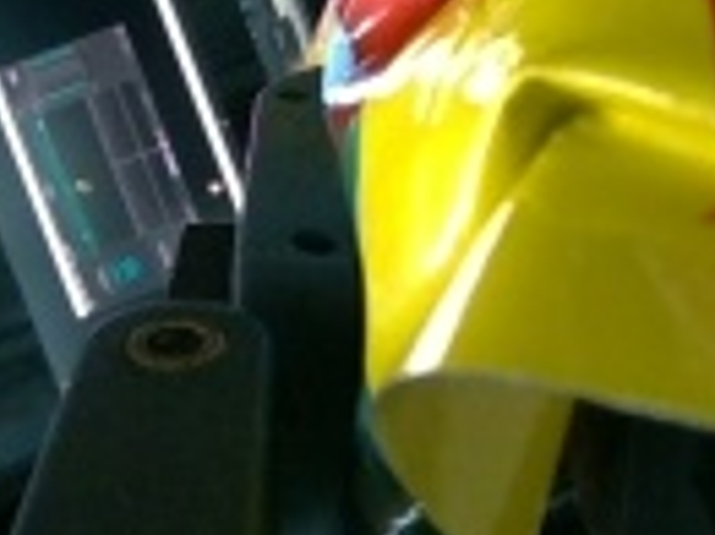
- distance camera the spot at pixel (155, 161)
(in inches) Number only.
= 68.8
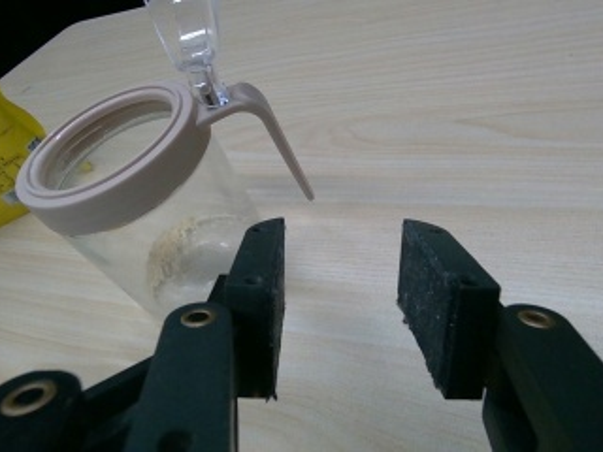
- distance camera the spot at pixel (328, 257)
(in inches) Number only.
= 8.4
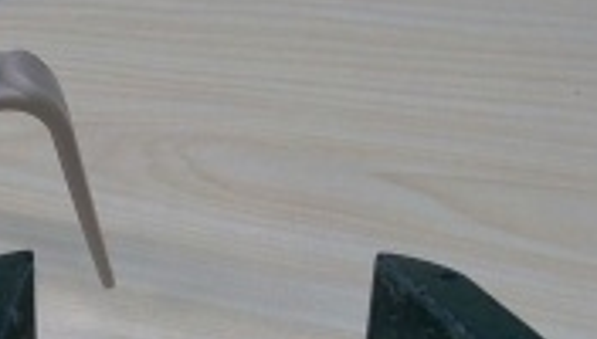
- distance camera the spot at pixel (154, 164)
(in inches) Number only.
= 10.4
